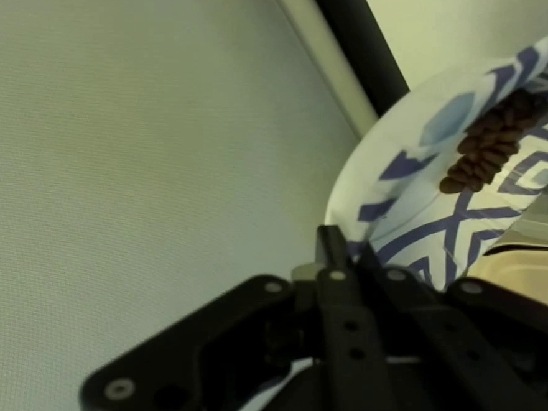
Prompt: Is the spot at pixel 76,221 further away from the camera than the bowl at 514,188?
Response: yes

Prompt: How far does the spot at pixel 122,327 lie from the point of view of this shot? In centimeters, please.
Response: Depth: 34.9 cm.

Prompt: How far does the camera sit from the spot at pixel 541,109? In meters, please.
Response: Close to 0.187 m.

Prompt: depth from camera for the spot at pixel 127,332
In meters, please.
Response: Estimated at 0.352 m.

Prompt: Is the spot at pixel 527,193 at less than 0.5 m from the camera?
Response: yes

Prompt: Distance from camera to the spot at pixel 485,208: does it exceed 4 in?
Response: yes

